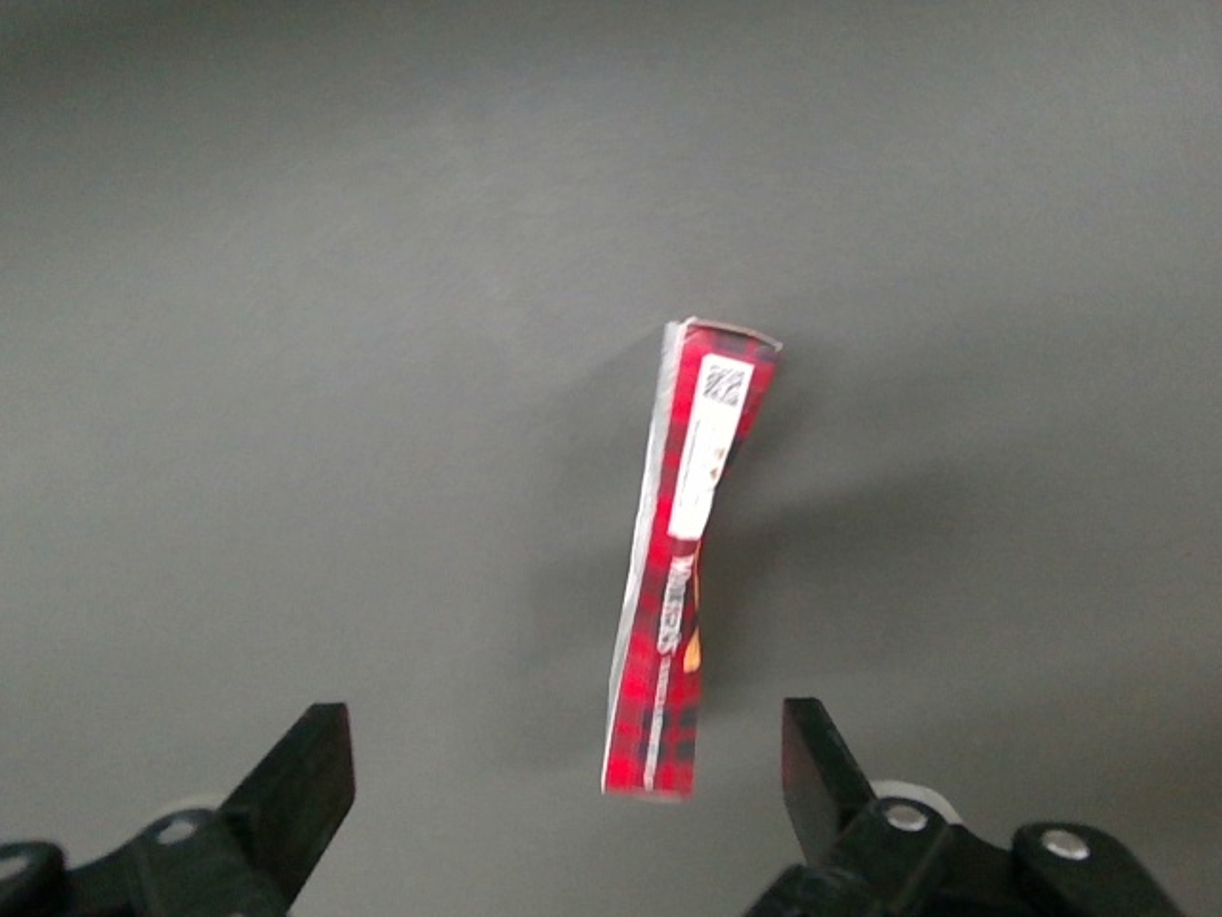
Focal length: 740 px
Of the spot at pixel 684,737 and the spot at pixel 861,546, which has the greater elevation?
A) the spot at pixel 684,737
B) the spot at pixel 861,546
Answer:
A
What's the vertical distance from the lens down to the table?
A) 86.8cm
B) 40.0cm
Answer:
B
